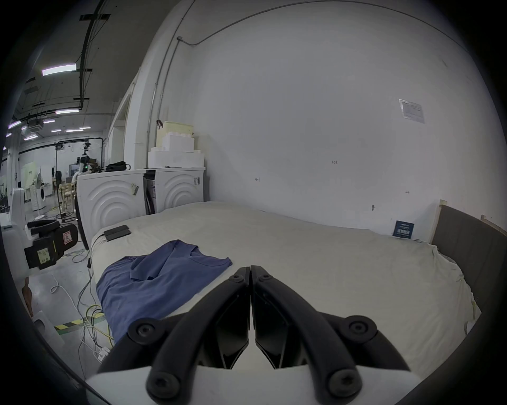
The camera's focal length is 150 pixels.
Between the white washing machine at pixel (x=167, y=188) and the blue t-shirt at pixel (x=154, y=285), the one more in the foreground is the blue t-shirt.
